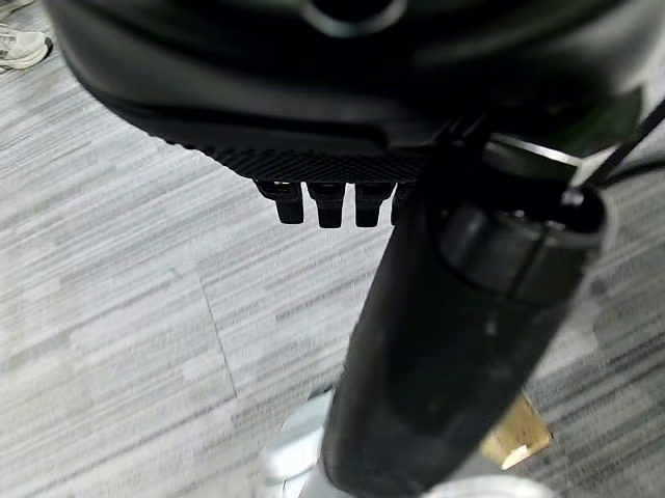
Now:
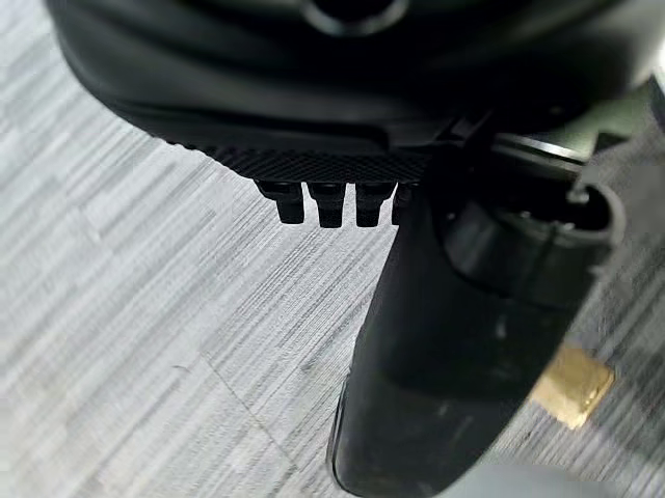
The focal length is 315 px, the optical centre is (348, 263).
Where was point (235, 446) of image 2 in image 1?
[192, 357]
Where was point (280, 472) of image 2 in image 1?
[220, 394]
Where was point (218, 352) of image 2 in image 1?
[212, 272]
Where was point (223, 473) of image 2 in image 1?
[174, 375]
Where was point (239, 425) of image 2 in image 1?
[204, 341]
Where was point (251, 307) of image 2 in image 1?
[256, 246]
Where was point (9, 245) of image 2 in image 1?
[74, 109]
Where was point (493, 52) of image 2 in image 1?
on the gripper
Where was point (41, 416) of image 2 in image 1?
[43, 264]
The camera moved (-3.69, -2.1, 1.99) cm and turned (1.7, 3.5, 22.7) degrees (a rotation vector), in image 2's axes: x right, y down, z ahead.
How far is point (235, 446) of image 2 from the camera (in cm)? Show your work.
Same point in image 1: (192, 357)
Lens distortion: small
With the camera's turn undone = (192, 357) rotated by (-1.7, -3.5, -22.7) degrees = (219, 429)
Parallax in y = 429 - 446 = -17 px
Pixels from centre = 429 - 263 = 166 px
Depth = (focal length × move down - pixels from centre × move ahead) / parallax = (315 × (-2.1) - 166 × 1.99) / (-17) = (-661.5 - 330.34) / (-17) = -991.84 / (-17) = 58.3 cm
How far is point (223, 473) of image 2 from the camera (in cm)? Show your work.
Same point in image 1: (174, 375)
Lens distortion: small
With the camera's turn undone = (174, 375) rotated by (-1.7, -3.5, -22.7) degrees = (208, 455)
Parallax in y = 455 - 473 = -18 px
Pixels from centre = 455 - 263 = 192 px
Depth = (focal length × move down - pixels from centre × move ahead) / parallax = (315 × (-2.1) - 192 × 1.99) / (-18) = (-661.5 - 382.08) / (-18) = -1043.58 / (-18) = 58.0 cm
